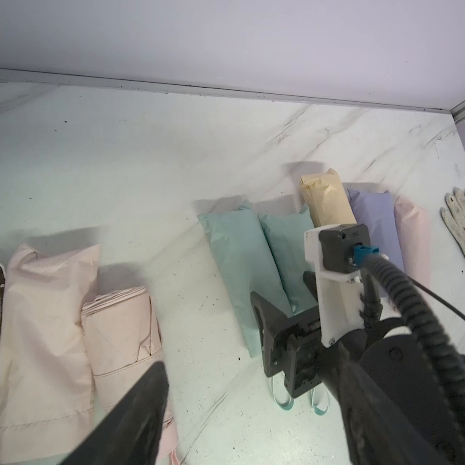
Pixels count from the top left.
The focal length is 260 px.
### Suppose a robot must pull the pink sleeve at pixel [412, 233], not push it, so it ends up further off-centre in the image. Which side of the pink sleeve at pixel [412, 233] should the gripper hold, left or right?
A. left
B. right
B

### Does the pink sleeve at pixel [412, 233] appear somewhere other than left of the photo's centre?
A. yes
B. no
A

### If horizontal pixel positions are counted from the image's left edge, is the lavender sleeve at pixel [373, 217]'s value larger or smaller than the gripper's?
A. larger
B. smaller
A

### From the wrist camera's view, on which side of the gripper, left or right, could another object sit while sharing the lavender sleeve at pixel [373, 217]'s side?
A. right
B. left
A

